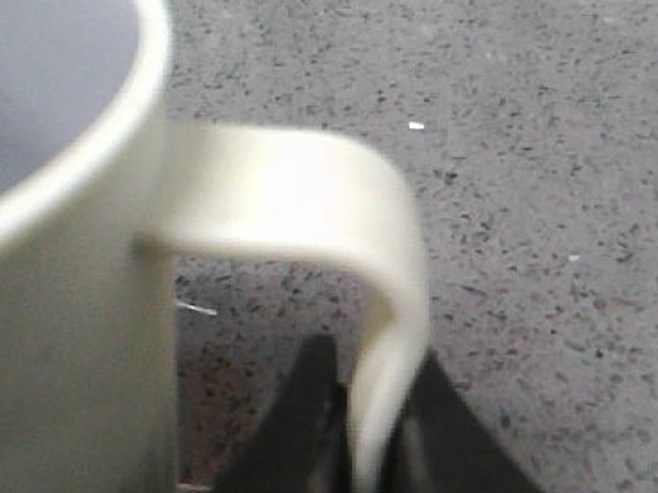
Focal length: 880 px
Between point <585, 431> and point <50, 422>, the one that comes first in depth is point <50, 422>.
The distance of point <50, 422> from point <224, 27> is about 21.7 cm.
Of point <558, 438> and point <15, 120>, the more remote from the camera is point <558, 438>.
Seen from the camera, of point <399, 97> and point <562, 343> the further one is point <399, 97>.
